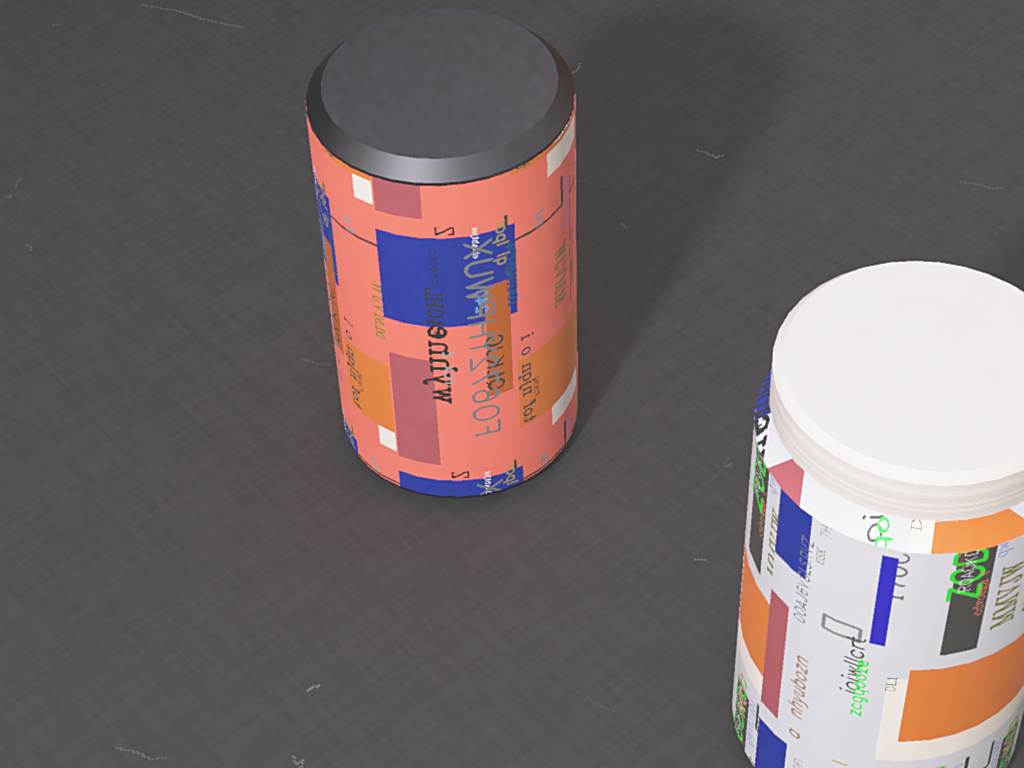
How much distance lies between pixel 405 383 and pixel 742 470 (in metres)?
0.102

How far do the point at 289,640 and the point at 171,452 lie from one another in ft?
0.251

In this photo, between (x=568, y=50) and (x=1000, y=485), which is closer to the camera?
(x=1000, y=485)

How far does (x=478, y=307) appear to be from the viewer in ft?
1.803

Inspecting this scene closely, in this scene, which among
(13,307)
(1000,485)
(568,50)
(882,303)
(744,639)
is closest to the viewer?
(1000,485)

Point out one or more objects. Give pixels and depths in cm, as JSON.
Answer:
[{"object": "jar", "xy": [887, 527], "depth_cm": 45.0}]

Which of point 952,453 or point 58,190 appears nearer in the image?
point 952,453

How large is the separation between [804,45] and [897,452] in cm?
32.5

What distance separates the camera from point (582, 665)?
0.567 meters

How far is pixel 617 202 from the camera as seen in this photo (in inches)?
27.09

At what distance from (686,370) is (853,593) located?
0.181 meters

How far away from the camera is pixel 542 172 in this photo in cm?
53.1

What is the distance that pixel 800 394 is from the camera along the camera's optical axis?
0.453m

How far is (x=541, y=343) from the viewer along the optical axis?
57.2 cm

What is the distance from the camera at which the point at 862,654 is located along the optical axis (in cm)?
47.7

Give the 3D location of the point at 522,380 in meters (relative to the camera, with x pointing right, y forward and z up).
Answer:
(0.003, 0.575, 0.001)

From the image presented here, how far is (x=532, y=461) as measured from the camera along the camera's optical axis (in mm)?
601

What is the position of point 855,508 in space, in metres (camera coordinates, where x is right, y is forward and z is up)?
(0.070, 0.452, -0.025)
